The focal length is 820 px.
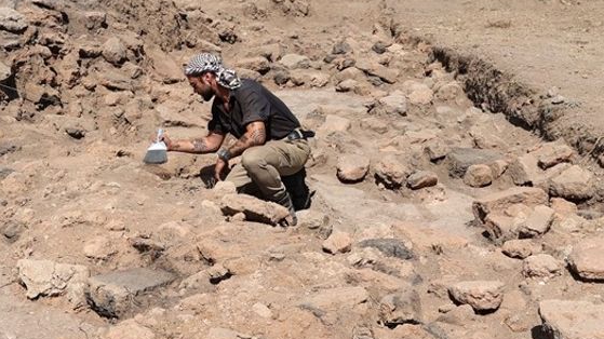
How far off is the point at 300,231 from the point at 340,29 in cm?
983

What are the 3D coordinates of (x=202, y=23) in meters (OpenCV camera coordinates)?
(-1.56, -2.32, 12.80)

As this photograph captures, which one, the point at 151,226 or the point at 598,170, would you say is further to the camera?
the point at 598,170

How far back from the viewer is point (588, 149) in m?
7.65

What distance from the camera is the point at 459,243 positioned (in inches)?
221

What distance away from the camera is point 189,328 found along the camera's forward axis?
4132mm

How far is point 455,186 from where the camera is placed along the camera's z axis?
7.42 m

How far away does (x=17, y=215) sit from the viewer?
18.5ft

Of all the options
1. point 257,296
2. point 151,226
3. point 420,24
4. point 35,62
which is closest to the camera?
point 257,296

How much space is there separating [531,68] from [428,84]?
1.35m

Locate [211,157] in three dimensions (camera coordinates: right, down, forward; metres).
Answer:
(-0.76, -0.10, 6.84)

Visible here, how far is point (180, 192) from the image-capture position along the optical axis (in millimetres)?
6189

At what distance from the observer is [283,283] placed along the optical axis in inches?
179

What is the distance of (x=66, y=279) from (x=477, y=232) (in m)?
3.02

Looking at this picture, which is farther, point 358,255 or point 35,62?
point 35,62

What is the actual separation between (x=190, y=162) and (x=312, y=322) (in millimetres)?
2830

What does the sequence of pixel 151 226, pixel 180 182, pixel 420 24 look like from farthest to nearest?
pixel 420 24, pixel 180 182, pixel 151 226

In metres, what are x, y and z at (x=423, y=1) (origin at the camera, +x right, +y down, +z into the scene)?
(2.20, -3.12, 15.53)

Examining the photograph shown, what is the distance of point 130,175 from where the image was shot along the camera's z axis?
20.6ft

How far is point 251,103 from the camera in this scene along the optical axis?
5808 mm

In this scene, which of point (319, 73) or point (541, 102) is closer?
point (541, 102)

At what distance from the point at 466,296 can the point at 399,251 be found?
63 centimetres

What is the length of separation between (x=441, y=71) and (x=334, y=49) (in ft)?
5.95
